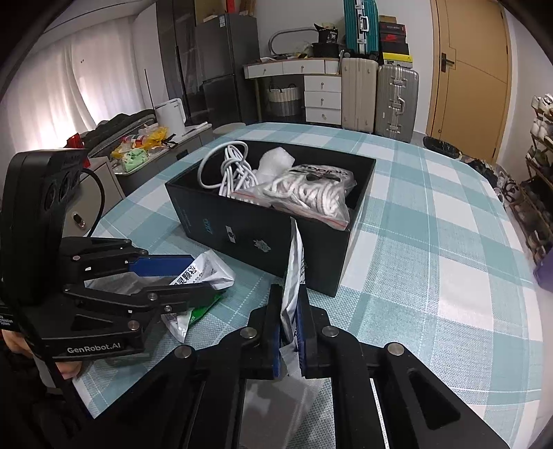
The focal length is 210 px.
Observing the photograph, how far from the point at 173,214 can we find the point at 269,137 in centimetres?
30.5

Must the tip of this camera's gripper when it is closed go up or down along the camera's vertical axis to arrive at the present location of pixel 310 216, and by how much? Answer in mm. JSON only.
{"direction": "up", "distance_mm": 51}

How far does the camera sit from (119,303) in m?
0.088

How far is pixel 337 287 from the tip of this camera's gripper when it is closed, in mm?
47

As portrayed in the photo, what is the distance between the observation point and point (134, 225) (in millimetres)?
256

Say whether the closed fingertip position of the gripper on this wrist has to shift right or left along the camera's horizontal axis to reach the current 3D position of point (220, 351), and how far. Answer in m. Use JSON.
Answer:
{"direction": "left", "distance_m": 0.025}

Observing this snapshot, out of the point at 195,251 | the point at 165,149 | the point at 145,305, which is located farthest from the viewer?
the point at 165,149

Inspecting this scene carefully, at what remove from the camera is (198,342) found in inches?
5.62

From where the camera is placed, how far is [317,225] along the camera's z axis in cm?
12.2

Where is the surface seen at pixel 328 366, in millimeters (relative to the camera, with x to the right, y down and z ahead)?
(15, 46, 66)

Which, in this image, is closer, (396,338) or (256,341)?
(256,341)

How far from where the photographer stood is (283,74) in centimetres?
152.3

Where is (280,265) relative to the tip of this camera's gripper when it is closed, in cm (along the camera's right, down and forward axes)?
(-0.6, -1.5, 4.2)

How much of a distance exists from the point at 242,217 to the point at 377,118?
184.4 centimetres

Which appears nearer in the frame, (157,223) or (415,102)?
(157,223)

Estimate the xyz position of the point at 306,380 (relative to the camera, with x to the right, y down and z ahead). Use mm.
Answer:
(13, 96, 122)

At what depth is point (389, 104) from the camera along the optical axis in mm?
1318

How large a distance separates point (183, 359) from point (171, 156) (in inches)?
40.43

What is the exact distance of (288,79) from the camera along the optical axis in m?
1.824

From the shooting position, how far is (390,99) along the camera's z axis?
4.202 feet

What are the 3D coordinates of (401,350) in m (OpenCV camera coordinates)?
(0.043, 0.042, 0.063)

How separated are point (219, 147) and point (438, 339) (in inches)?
11.21

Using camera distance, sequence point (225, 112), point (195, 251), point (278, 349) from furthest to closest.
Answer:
point (225, 112), point (195, 251), point (278, 349)

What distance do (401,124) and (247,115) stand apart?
5.194 ft

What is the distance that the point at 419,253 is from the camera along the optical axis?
193 mm

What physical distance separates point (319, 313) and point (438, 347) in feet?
0.406

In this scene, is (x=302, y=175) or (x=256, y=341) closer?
(x=256, y=341)
